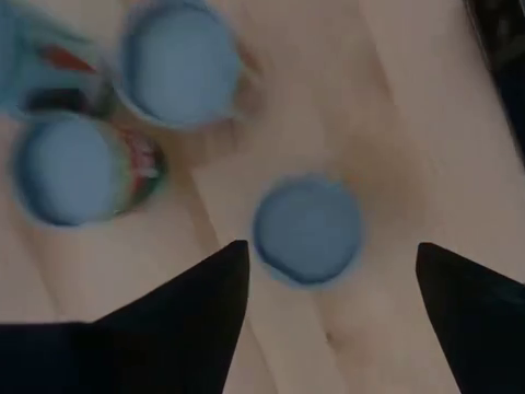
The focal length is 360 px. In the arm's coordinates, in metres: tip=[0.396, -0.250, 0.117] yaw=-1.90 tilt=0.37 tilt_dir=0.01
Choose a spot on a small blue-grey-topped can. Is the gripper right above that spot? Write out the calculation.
Small blue-grey-topped can: pixel (307, 223)
Going straight down, the gripper lands at: (348, 233)
Gap right in the image ≈ -0.024 m
Gap up in the image ≈ 0.005 m
Image right, in the arm's axes = (cos(yaw), sin(yaw)) = (cos(-1.90), sin(-1.90)) = (-0.323, -0.946)
Image up, in the arm's axes = (-sin(yaw), cos(yaw)) = (0.946, -0.323)
Move = gap right × image right + gap up × image up = -0.024 × (-0.323, -0.946) + 0.005 × (0.946, -0.323) = (0.012, 0.021) m
Target = tip + move = (0.396, -0.250) + (0.012, 0.021) = (0.408, -0.229) m
Length of the move = √(0.012² + 0.021²) = 0.024 m
Lined up (within 0.02 m)? 0.024 ≥ 0.02, so no
